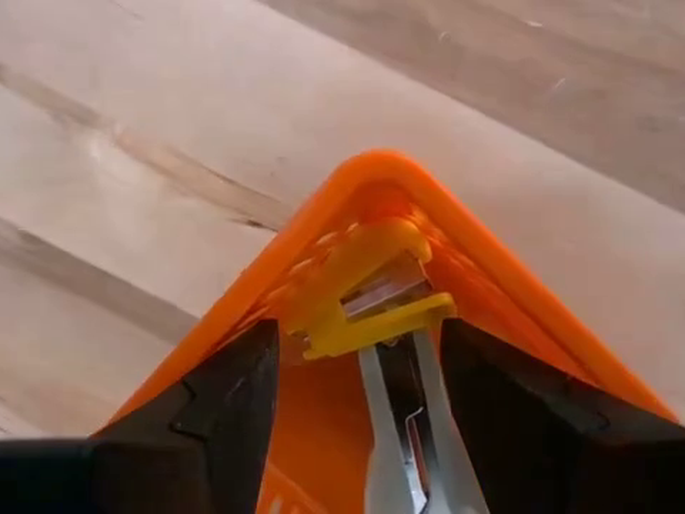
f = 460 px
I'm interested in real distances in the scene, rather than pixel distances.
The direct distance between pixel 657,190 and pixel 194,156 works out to 12.1 centimeters.
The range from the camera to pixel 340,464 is 14.4 centimeters.
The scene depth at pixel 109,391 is 15.0 centimeters.
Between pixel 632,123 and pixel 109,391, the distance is 17.1 centimeters.
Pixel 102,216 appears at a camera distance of 13.5 centimeters.
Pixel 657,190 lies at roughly 11.9 centimeters from the camera.
